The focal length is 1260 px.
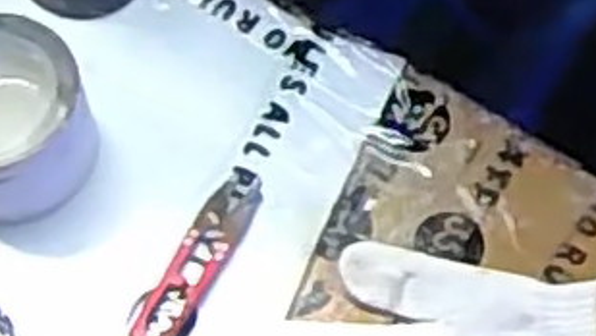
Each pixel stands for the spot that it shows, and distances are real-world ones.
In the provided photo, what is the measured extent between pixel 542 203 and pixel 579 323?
6.7cm

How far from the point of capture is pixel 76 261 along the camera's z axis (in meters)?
0.598

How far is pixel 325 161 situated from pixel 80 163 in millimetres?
120

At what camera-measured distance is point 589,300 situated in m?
0.577

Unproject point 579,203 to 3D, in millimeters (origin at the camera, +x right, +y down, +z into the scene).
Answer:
(137, 17, 612)

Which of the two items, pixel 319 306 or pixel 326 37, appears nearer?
pixel 319 306

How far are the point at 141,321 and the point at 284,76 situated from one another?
14.7 cm

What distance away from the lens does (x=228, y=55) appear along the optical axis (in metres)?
0.647

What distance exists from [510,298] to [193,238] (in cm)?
15.2

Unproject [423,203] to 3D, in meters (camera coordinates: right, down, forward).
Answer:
(0.061, 0.017, 0.610)

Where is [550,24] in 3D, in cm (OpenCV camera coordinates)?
(14.4, -8.1, 72.0)

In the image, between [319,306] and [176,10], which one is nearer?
[319,306]

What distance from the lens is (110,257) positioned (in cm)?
59.8

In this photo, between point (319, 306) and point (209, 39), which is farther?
point (209, 39)

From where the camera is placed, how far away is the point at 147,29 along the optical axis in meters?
0.655

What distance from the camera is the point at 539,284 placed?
1.917ft

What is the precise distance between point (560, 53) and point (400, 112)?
14.8 cm

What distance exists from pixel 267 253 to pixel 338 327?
5.0 centimetres

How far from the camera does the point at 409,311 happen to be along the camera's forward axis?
578 mm

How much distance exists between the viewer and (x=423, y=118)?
628 millimetres

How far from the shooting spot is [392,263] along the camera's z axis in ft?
1.933
